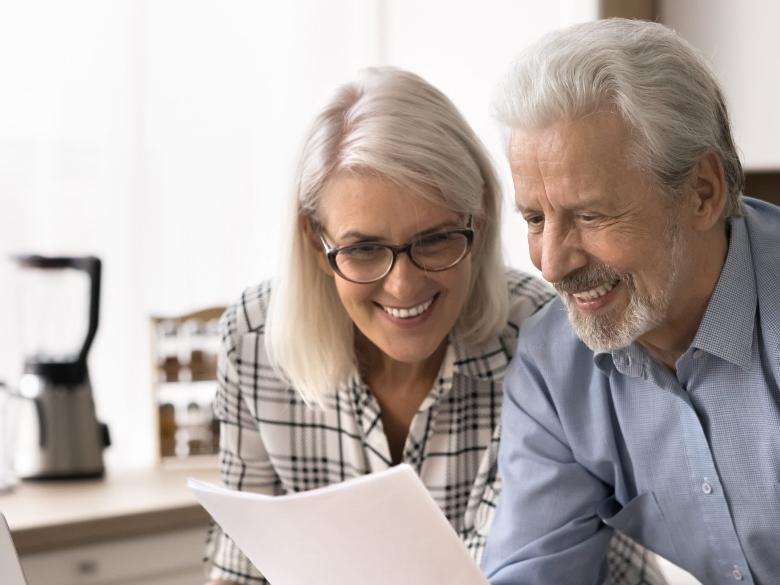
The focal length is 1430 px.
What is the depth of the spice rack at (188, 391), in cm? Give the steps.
Opposite edges: (189, 313), (193, 456)
True span ≈ 32.3 cm
Span in pixels = sqrt((193 - 189)^2 + (456 - 313)^2) = 143 px
Depth = focal length * true span / span in pixels = 1430 * 32.3 / 143 = 323.0 cm
